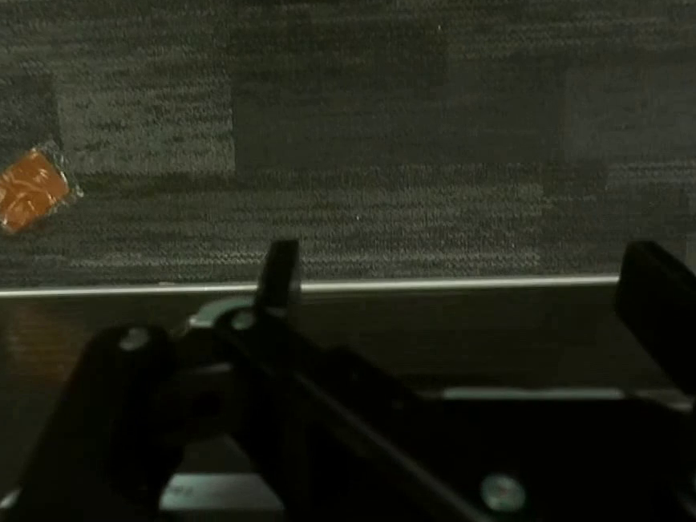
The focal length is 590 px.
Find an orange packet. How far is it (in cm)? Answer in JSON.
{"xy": [26, 191], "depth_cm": 103.9}
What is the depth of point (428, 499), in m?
0.071
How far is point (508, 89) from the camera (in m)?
0.935
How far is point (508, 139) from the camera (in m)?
0.943
